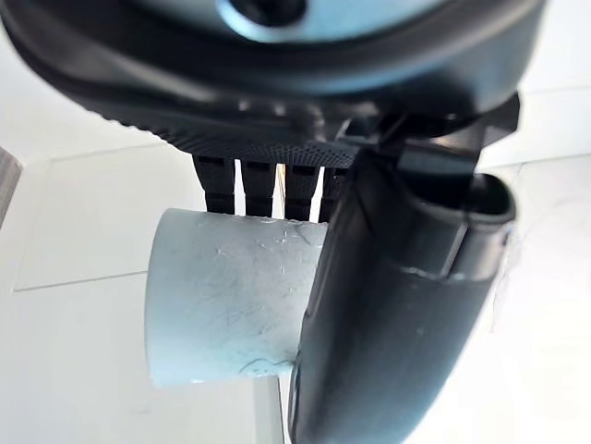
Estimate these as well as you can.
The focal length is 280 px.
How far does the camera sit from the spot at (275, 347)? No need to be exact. 10 cm
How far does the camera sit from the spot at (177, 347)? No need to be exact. 10 cm
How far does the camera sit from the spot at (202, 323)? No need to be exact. 10 cm
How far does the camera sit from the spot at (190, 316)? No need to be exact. 10 cm
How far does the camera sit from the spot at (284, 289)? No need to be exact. 11 cm
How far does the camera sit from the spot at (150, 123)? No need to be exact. 7 cm
